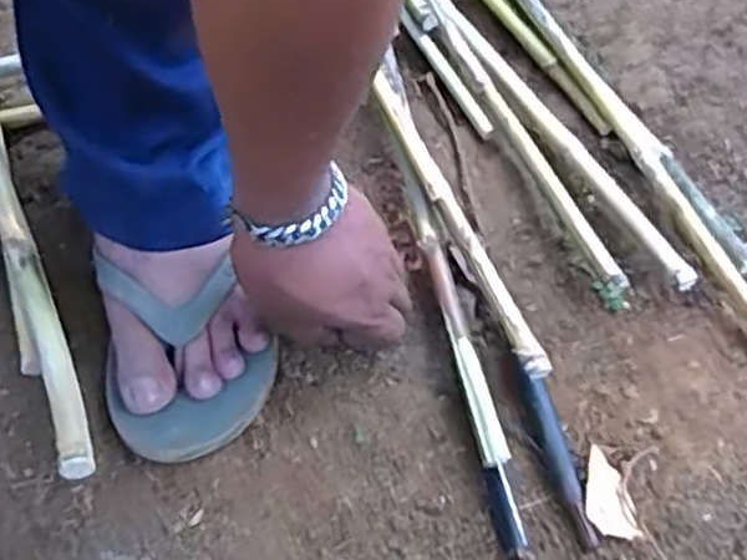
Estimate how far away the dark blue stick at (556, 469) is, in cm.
54.3
